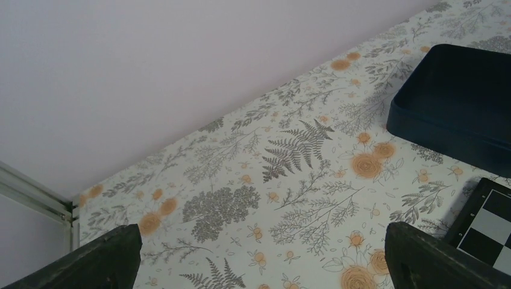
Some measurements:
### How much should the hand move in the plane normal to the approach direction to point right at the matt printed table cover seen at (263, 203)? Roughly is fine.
In gripper coordinates, pointing the fingers straight at the matt printed table cover seen at (263, 203) calls for a shift of 0.01 metres right and 0.18 metres down.

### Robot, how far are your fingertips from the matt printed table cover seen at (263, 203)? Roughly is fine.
Around 0.32 metres to the matt printed table cover seen at (263, 203).

